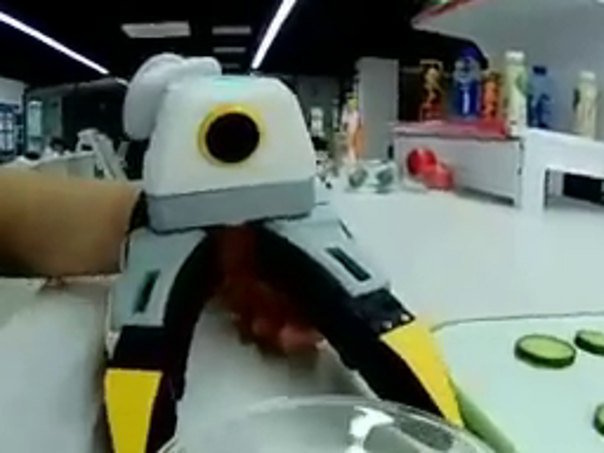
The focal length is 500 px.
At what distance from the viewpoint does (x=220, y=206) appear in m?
0.220

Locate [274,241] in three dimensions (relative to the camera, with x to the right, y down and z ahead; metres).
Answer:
(-0.012, 0.007, 0.227)

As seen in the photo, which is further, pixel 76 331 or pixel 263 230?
pixel 76 331

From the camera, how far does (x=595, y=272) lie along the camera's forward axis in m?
0.443

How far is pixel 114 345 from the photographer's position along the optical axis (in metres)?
0.167

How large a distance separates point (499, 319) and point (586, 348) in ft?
0.200

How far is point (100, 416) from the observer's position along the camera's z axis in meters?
0.184

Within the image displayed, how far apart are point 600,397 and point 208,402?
177 mm

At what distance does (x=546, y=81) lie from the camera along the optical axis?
1.233 meters

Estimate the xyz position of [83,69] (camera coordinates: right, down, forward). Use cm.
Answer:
(-311.9, -239.8, 651.0)

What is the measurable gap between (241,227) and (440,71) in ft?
4.472

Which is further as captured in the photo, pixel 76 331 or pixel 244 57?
pixel 244 57

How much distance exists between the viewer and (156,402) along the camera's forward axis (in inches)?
5.83

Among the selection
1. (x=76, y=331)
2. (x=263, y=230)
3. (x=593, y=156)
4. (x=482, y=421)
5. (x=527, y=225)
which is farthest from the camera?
(x=593, y=156)

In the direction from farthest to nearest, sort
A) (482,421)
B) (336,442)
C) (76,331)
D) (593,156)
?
(593,156) → (76,331) → (482,421) → (336,442)

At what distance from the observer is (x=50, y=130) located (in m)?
6.470

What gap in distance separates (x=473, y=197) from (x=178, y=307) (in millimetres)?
1004

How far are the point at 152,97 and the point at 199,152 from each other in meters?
0.040

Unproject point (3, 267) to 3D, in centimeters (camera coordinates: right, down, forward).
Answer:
(-24.2, 2.3, 35.1)

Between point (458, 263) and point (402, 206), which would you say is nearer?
point (458, 263)

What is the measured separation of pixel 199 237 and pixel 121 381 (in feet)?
0.279

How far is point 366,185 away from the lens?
1.096 metres

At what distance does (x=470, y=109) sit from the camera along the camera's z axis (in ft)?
4.006
